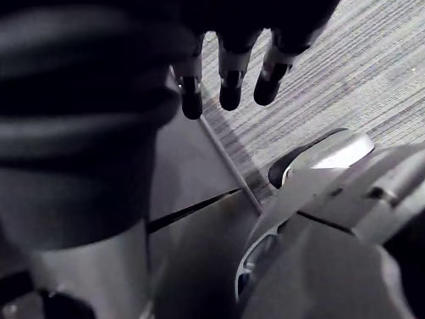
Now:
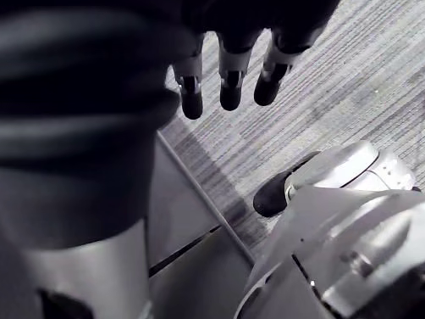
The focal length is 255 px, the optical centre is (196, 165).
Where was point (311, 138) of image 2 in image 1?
[337, 114]
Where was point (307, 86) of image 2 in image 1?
[341, 57]
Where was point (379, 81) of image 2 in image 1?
[418, 59]
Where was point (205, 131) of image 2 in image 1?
hidden
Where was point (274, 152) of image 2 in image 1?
[296, 125]
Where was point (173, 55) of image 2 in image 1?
on the gripper
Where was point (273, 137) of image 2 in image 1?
[297, 110]
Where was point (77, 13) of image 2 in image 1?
on the gripper
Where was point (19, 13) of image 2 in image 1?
on the gripper
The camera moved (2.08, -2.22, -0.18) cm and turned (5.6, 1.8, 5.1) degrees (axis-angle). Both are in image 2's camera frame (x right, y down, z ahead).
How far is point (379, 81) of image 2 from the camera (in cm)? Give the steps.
Match in image 1: (418, 59)
Lens distortion: small
Corrected for the turn = (418, 59) rotated by (-5.6, -1.8, -5.1) degrees = (388, 72)
Shift in x = 388 - 379 = 9 px, too small to triangulate
Estimated depth ~ 53.9 cm
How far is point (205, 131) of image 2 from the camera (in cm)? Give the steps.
Match in image 1: hidden, so can't triangulate
Estimated depth ~ 65.4 cm
